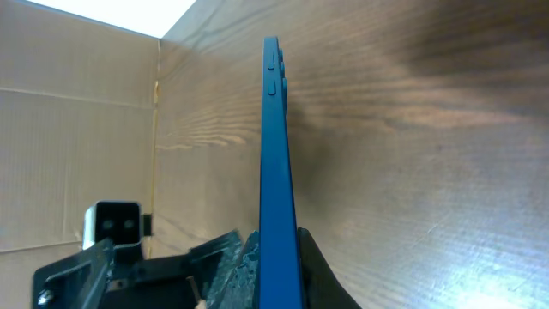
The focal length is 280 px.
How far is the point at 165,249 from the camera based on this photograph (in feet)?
2.406

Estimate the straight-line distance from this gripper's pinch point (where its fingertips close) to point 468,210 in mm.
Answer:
186

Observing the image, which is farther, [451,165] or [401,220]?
[401,220]

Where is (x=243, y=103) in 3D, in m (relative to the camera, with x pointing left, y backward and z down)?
(0.047, -0.461, -0.082)

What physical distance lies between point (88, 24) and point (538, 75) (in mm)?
905

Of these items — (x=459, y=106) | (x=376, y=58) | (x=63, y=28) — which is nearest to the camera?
(x=459, y=106)

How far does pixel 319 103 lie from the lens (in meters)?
0.329

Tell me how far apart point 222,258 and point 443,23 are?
26.9cm

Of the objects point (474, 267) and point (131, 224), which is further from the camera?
point (131, 224)

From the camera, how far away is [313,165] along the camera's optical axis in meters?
0.333

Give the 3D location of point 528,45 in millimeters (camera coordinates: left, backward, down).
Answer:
(-171, -183, -71)

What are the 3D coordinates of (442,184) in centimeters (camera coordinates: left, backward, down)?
(-13.7, -22.2, 2.6)

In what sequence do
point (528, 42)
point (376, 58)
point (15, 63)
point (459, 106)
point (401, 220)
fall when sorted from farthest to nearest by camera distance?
point (15, 63) → point (376, 58) → point (401, 220) → point (459, 106) → point (528, 42)

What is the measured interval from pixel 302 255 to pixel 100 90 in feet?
2.788

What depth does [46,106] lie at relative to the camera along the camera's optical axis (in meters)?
0.685

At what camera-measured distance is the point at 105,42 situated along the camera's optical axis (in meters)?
0.754

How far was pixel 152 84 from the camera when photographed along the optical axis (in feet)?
2.729

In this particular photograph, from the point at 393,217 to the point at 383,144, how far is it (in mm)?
68

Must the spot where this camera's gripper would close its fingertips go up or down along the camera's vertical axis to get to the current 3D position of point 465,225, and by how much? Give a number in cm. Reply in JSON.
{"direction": "down", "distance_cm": 2.0}

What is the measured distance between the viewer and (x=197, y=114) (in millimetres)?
606

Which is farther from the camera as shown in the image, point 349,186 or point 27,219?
point 27,219

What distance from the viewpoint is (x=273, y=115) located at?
95 millimetres

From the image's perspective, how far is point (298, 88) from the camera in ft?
1.178

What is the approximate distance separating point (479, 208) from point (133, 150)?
82.4 centimetres

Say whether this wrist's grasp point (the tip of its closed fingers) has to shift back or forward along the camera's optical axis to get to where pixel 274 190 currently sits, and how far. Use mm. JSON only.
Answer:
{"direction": "back", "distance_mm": 23}

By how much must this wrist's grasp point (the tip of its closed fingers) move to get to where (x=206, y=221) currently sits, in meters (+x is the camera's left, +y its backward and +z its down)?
(0.130, -0.457, 0.102)

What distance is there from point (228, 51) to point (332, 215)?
1.163 feet
